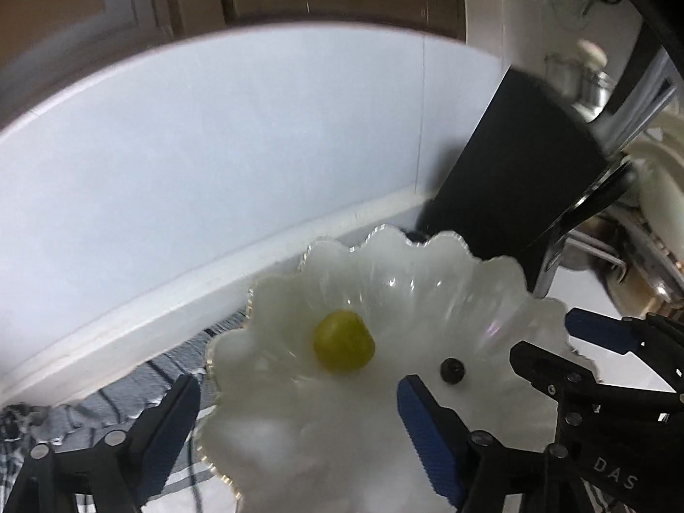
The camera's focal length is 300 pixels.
> Which direction on screen, down or up, brings the white scalloped bowl located at (314, 449) to the small yellow fruit located at (343, 344)?
(A) up
(B) down
(A)
> Does the small yellow fruit located at (343, 344) have a width larger than 3 inches?
(A) Yes
(B) No
(B)
